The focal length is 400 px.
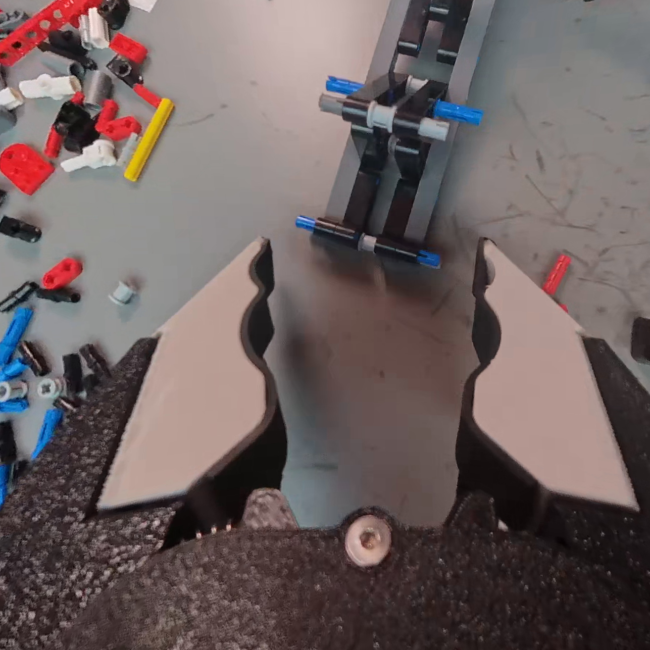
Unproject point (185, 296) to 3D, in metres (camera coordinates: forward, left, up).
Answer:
(0.172, 0.055, 0.013)

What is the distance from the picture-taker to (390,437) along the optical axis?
5.84 inches

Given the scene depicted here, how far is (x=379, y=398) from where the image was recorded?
150mm

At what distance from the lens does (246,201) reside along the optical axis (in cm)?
17.0

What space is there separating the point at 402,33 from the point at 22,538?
0.578ft

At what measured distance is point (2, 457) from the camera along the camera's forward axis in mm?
177

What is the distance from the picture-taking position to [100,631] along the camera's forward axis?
0.170 ft

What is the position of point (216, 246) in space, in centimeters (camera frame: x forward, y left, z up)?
(17.1, 4.3, 3.4)

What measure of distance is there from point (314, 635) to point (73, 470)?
4.7 cm

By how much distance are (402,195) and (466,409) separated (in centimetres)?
9.5

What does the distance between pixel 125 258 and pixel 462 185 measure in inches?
5.67

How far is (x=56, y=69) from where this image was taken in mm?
191

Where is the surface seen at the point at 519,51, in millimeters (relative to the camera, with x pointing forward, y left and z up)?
(148, -83, 117)

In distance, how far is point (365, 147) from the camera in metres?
0.139

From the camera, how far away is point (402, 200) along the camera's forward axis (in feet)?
0.475

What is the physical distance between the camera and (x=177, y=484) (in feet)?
0.225
